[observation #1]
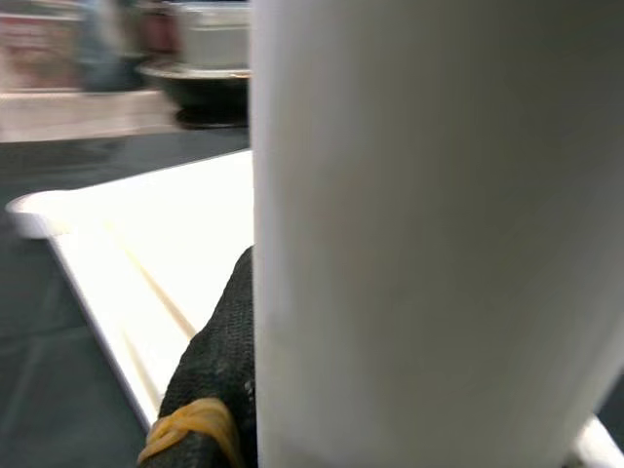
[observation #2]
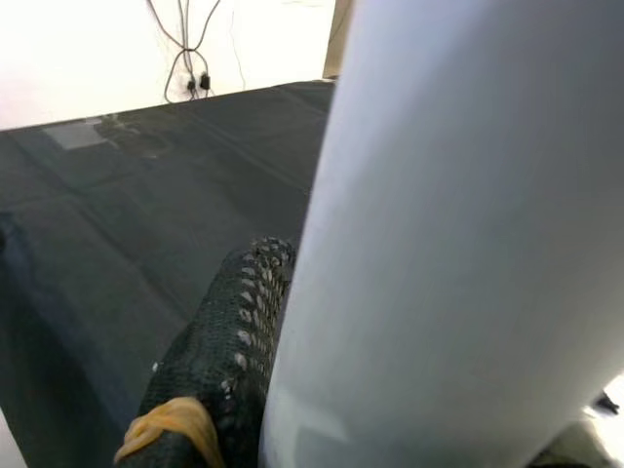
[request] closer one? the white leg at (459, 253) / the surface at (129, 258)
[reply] Going with the white leg at (459, 253).
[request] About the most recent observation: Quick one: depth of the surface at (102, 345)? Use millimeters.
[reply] I'd say 225 millimetres.
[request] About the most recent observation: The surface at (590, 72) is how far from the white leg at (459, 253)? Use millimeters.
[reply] 23 millimetres
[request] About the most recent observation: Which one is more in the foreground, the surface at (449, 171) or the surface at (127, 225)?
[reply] The surface at (449, 171) is nearer the lens.
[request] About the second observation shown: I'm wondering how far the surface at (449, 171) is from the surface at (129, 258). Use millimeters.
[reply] I get 284 millimetres.
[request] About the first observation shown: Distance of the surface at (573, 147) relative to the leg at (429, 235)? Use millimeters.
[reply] Roughly 19 millimetres in a straight line.
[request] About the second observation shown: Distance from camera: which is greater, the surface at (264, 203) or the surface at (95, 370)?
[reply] The surface at (264, 203).
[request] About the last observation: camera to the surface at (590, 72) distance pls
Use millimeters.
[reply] Maybe 40 millimetres.
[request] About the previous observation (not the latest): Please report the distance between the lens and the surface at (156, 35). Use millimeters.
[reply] I'd say 896 millimetres.
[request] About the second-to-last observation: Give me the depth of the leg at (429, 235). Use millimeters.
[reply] Somewhere near 48 millimetres.
